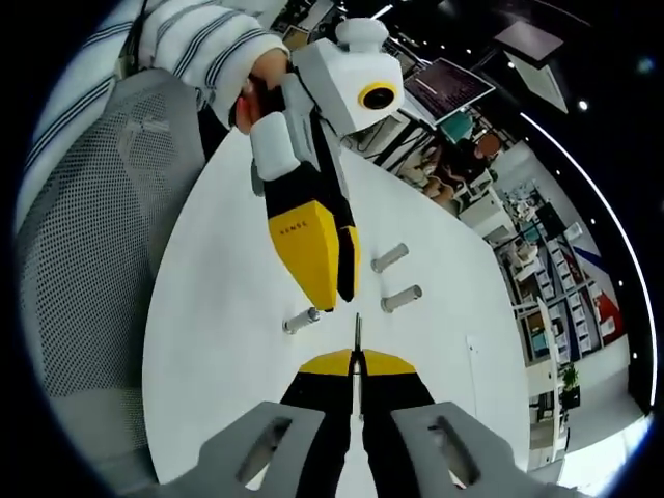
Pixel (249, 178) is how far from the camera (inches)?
Estimated at 11.6in.
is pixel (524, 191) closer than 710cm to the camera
yes
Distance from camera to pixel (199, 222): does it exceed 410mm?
no
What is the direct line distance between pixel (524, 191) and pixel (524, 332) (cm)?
That's roughly 330.7cm.
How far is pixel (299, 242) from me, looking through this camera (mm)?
Depth: 101mm.
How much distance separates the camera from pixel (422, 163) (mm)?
Pixel (422, 163) sits about 2117mm away.
